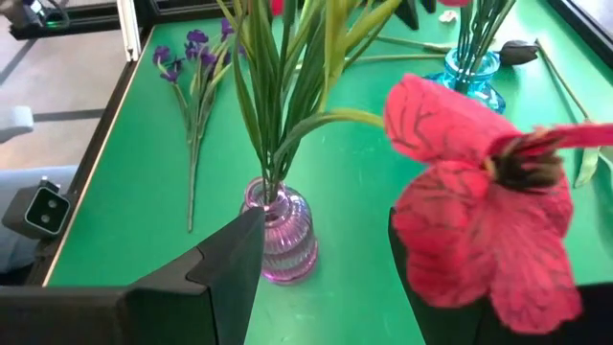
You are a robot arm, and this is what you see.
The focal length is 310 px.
<question>Suppose the planner mirrors the frame horizontally. Which side, right or left, holds the red bloom at x=490, y=253?</question>
<answer>Left.</answer>
<question>In a horizontally flipped copy of this photo, which side would the red bloom at x=490, y=253 be on compared with the pink vase at x=290, y=242, left or right?</question>
<answer>Left.</answer>
<question>A gripper starting at the camera moves straight at a fixed speed. Which of the red bloom at x=490, y=253 or the pink vase at x=290, y=242 takes less time to reach?</question>
<answer>The red bloom.</answer>
